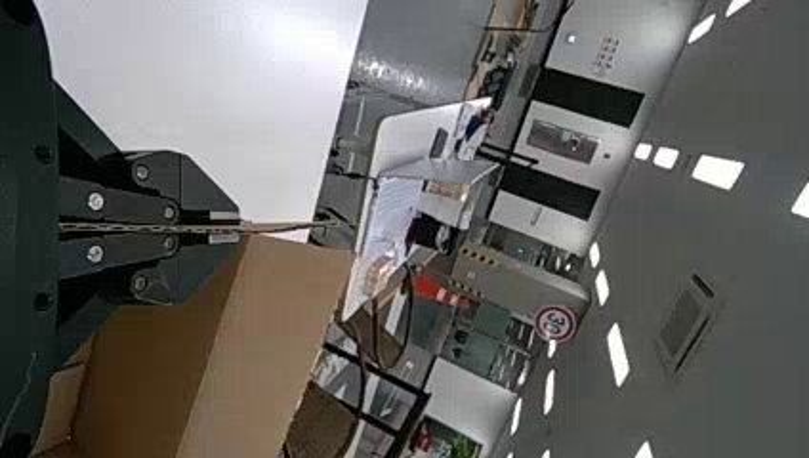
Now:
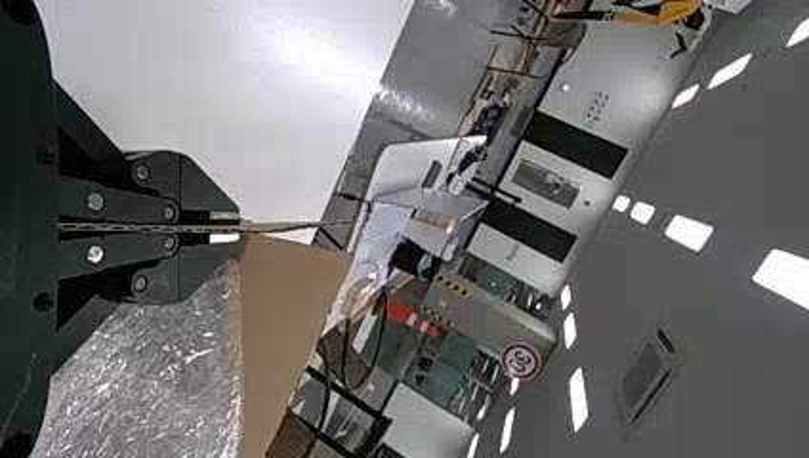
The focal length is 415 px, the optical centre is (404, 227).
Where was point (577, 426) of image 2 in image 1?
[619, 381]
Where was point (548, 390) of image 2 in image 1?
[586, 348]
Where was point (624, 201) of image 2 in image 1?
[646, 148]
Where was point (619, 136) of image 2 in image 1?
[633, 81]
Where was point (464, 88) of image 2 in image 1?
[464, 53]
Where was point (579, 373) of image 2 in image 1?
[615, 328]
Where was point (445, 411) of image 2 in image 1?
[486, 380]
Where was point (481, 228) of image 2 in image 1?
[501, 195]
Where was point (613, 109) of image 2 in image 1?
[625, 54]
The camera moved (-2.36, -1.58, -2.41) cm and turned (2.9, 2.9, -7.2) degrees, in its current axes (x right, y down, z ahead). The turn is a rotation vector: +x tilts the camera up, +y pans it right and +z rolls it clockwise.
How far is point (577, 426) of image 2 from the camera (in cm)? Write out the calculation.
In image 1: (619, 381)
Lens distortion: small
Without the rotation = (619, 381) rotated by (-2.9, -2.9, 7.2) degrees = (575, 426)
Parallax in x = 575 - 577 = -2 px, too small to triangulate
Estimated depth ≈ 475.9 cm
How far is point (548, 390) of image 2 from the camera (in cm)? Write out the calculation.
In image 1: (586, 348)
Lens distortion: small
Without the rotation = (586, 348) rotated by (-2.9, -2.9, 7.2) degrees = (547, 389)
Parallax in x = 547 - 548 = -1 px, too small to triangulate
Estimated depth ≈ 660.8 cm
